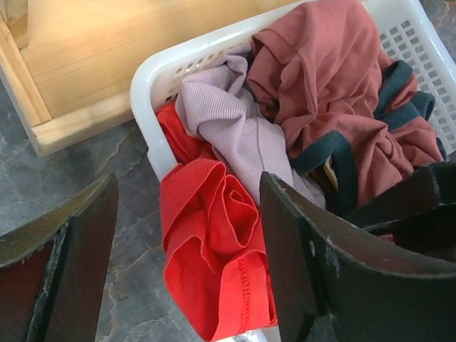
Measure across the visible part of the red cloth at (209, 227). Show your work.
True span ≈ 13.2 cm
Endpoints: (195, 139), (226, 336)
Apparent span = √((226 - 195)² + (336 - 139)²) = 199 px
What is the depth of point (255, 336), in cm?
26.2
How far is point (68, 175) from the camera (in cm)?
34.1
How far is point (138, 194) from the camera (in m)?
0.36
